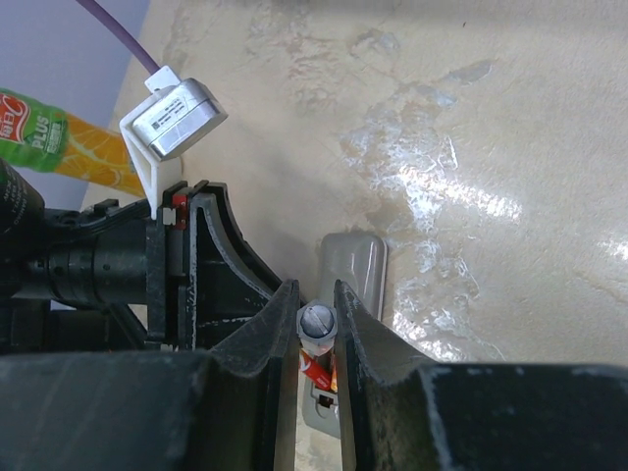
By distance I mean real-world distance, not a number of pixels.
How far is it from point (x=204, y=51) over to point (x=257, y=23)?
The distance is about 94 millimeters.
How far from point (x=181, y=110) is point (x=503, y=104)?
roughly 181 millimeters
Please compute the straight-line distance between point (x=565, y=179) and point (x=188, y=257).
207 millimeters
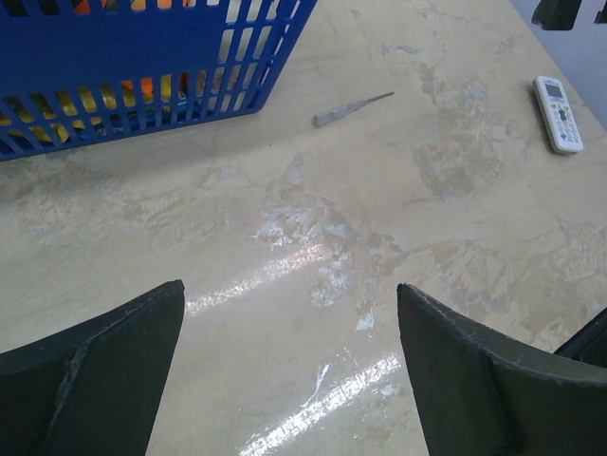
How far is it from point (x=60, y=281) over to point (x=412, y=147)?
The distance is about 410 millimeters.
How far from point (x=366, y=273) is point (x=580, y=64)?
roughly 578 millimeters
Please compute the straight-line distance between point (x=469, y=377) and point (x=504, y=253).
430 millimeters
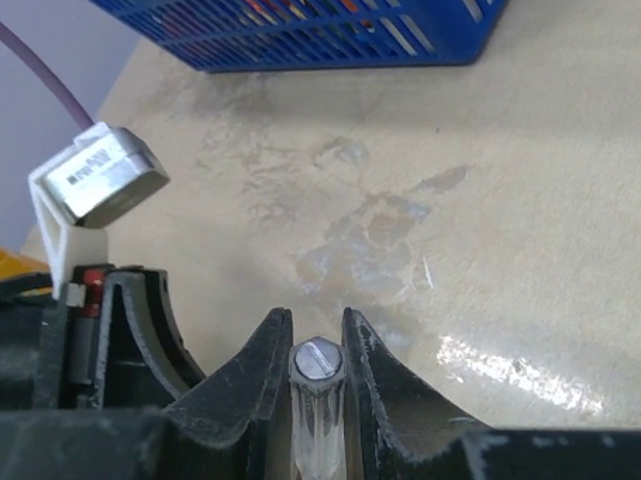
How far is it from point (x=526, y=106) over to point (x=300, y=44)?
The distance is about 173 millimeters.
How far from point (x=41, y=332) is point (x=13, y=197)?
roughly 540 millimeters
Please compute the straight-line distance between point (x=83, y=359) and point (x=385, y=335).
137 millimeters
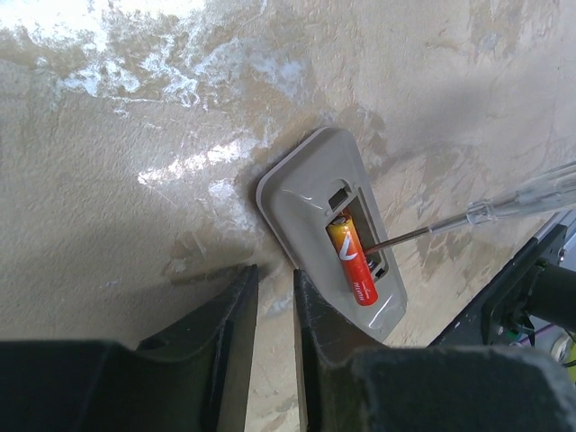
How far is it from point (x=248, y=92) over to point (x=309, y=250)?
The distance is about 65 millimeters.
How far from point (x=518, y=136) is point (x=221, y=134)?
roughly 279 millimeters
Please compute the straight-line distance between point (x=50, y=322) and point (x=170, y=353).
66 millimeters
